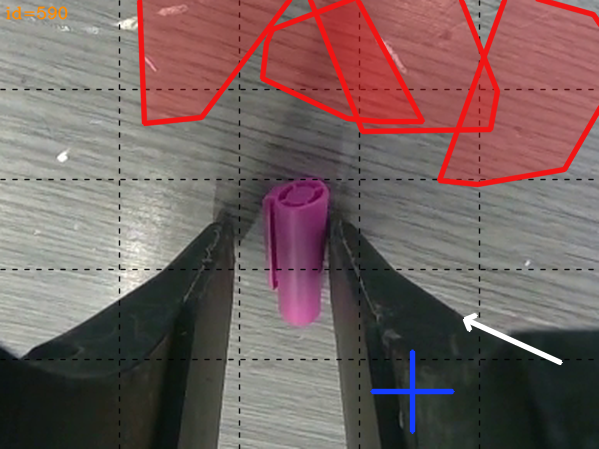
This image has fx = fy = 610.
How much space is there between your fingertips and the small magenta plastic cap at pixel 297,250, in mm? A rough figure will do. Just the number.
9
